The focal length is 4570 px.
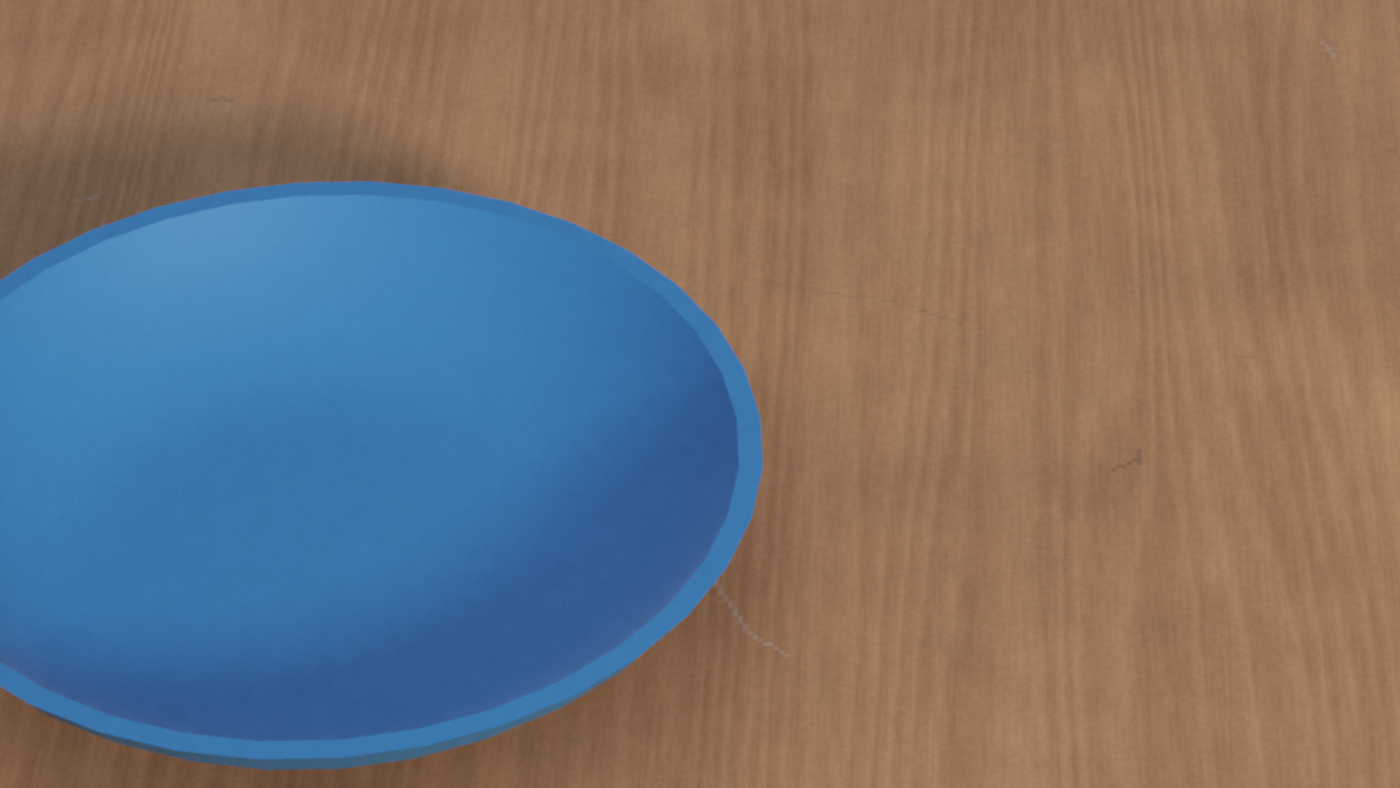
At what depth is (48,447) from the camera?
1.941ft

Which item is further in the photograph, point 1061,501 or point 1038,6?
point 1038,6

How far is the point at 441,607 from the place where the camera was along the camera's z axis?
0.574 metres

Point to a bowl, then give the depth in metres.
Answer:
(352, 472), 0.594 metres

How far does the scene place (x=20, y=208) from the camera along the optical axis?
64.4 centimetres

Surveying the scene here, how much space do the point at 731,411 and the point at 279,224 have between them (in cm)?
7.4

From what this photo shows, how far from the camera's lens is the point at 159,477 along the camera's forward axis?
593mm

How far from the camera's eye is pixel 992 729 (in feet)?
1.845

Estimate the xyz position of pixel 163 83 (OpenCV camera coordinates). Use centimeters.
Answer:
(-7.8, -4.5, 66.7)

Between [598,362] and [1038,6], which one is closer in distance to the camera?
[598,362]

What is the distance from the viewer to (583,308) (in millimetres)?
602

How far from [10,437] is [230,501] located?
29mm

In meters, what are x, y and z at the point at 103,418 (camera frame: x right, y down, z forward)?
(-0.078, 0.003, 0.598)

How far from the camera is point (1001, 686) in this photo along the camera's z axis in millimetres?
568

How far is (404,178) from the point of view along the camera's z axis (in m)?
0.650

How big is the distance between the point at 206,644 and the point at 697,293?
9.7 cm

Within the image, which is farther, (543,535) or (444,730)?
(543,535)
